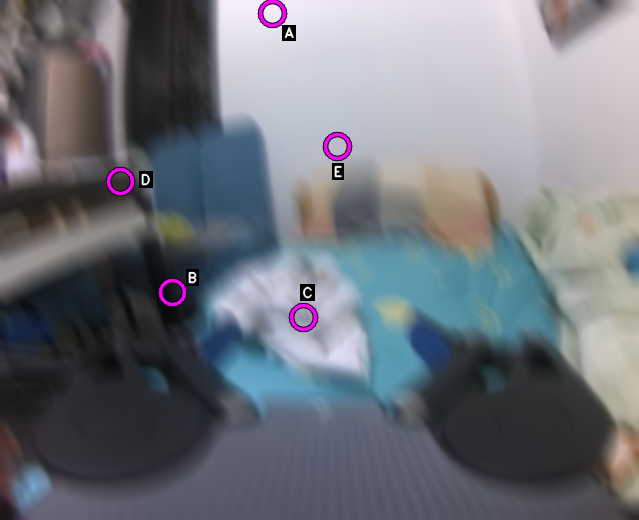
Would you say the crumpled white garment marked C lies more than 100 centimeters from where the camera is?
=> no
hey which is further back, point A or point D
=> Of the two, point A and point D, the farther is point A.
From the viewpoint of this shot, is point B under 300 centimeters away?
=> yes
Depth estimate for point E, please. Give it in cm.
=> From the look of it, point E is 127.6 centimeters from the camera.
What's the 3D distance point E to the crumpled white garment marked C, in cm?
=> Measured in 3D, the distance from point E to the crumpled white garment marked C is 103.4 centimeters.
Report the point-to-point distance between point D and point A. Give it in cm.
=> In the real scene, point D and point A are separated by 113.5 centimeters, point to point.
